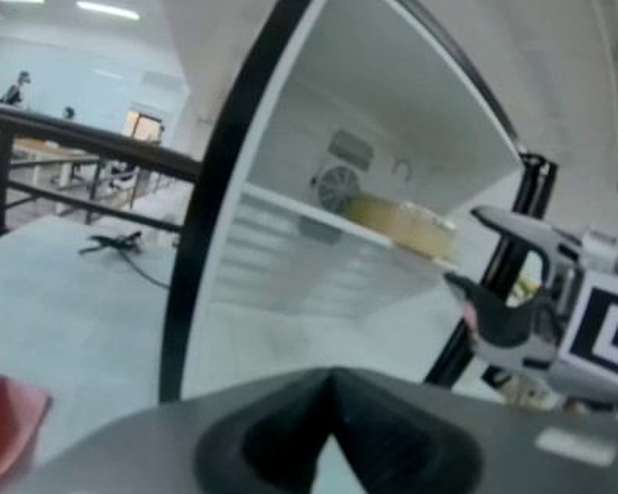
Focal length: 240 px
Compute the norm of the vector from the spot at pixel (147, 74) to the container at (403, 224). I need it in cm. Reply in plain English. -> 542.4 cm or so.
Who is nearer to the camera, the spot at pixel (233, 203) or the container at (403, 224)? Reply in plain English. -> The spot at pixel (233, 203) is nearer.
What's the distance from my viewpoint to the spot at pixel (515, 200), in cm? Reply in plain English. -> The spot at pixel (515, 200) sits about 28.0 cm away.
depth from camera for the spot at pixel (147, 74)
I need it in cm. Reply in plain English. -> About 337.9 cm from the camera.
Is it the spot at pixel (428, 323) or the spot at pixel (180, 90) that's closer to the camera? Reply in plain English. -> I'd say the spot at pixel (428, 323).
